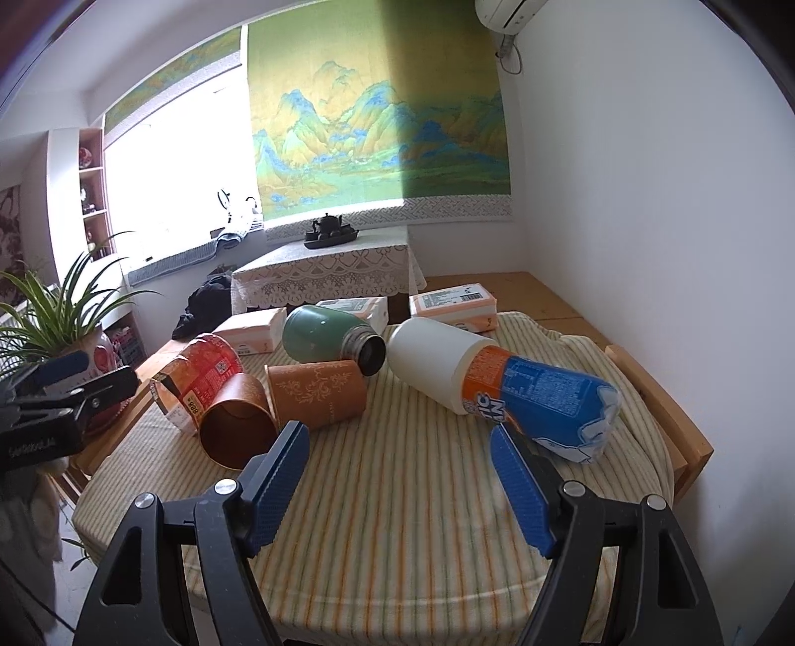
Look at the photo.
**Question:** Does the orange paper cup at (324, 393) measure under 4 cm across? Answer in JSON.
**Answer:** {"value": false}

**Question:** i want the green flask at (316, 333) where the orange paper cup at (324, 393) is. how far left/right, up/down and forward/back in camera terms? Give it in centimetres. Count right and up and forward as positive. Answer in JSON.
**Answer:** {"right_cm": 2.6, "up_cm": -5.4, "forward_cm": -7.0}

